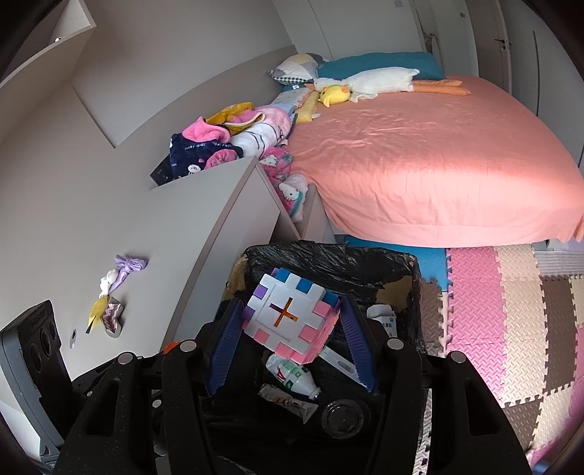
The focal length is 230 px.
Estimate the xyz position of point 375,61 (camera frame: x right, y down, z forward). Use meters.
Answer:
(0.638, -1.418, 1.196)

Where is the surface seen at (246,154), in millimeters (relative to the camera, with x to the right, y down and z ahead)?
(-170, -340, 777)

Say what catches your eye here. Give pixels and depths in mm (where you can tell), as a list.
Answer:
- purple knotted wrapper [129, 264]: 390 mm
- crumpled tube [288, 402]: 393 mm
- yellow scrap [98, 309]
- white bottle [294, 376]: 413 mm

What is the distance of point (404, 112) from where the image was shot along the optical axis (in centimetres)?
92.4

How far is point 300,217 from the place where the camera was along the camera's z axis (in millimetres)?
739

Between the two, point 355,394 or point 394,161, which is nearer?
point 355,394

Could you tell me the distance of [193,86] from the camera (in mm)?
820

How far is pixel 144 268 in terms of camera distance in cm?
38.9

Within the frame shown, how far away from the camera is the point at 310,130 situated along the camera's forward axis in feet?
3.542

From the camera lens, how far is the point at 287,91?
149.3 cm

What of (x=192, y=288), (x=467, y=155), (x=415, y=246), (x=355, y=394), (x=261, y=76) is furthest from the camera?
(x=261, y=76)

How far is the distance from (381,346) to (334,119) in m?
1.274

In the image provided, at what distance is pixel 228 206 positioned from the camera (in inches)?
16.04

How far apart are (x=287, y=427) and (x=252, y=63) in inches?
76.54

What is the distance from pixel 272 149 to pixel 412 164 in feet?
1.833

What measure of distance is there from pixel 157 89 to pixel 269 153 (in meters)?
0.588

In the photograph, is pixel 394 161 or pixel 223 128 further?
pixel 394 161

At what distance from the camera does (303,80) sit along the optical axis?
1.438 m
